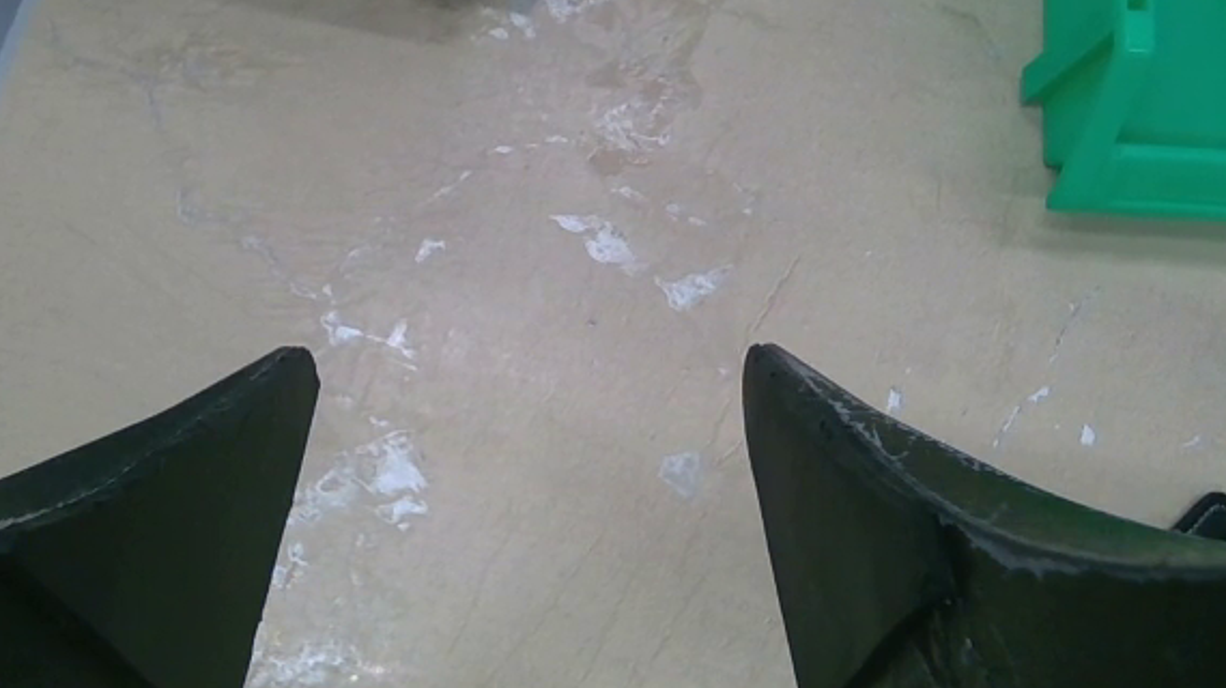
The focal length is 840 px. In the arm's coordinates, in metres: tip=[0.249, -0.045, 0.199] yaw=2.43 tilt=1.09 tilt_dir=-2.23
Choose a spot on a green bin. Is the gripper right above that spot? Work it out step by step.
Green bin: pixel (1100, 46)
Going straight down, the gripper lands at: (588, 408)
Offset right in the picture ≈ 0.177 m
Offset up in the picture ≈ 0.115 m
Picture right, in the arm's axes = (cos(yaw), sin(yaw)) = (cos(2.43), sin(2.43)) = (-0.757, 0.653)
Picture up, in the arm's axes = (-sin(yaw), cos(yaw)) = (-0.653, -0.757)
Move = offset right × picture right + offset up × picture up = 0.177 × (-0.757, 0.653) + 0.115 × (-0.653, -0.757) = (-0.209, 0.029) m
New position = tip + move = (0.249, -0.045) + (-0.209, 0.029) = (0.040, -0.016) m
Length of the move = √((-0.209)² + 0.029²) = 0.211 m
Lined up (within 0.02 m)? 0.211 ≥ 0.02, so no
